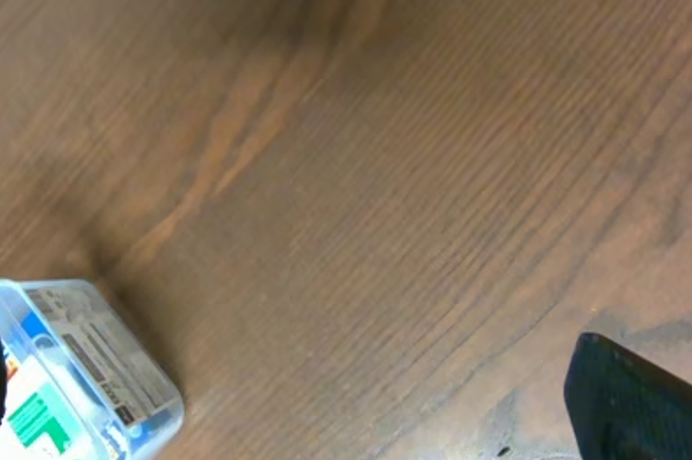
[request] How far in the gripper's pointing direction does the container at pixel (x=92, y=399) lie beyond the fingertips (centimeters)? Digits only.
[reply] 13.1
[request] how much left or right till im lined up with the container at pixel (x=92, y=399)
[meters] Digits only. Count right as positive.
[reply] -0.094
